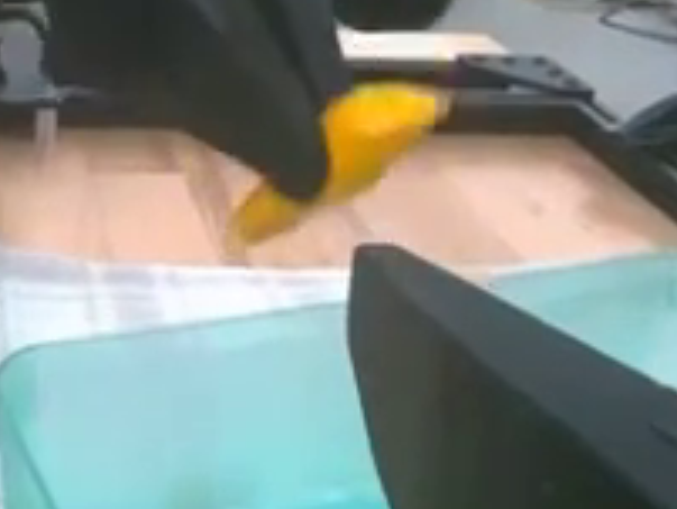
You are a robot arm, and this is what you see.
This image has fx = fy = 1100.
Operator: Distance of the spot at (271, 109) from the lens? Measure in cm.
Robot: 23.2 cm
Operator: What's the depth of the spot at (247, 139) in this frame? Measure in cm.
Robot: 23.7 cm
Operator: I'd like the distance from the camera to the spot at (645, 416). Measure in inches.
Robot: 3.1 in
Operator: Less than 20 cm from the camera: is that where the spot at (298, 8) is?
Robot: no
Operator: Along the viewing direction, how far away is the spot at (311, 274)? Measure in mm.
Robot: 483 mm
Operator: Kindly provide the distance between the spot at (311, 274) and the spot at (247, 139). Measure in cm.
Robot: 24.8 cm
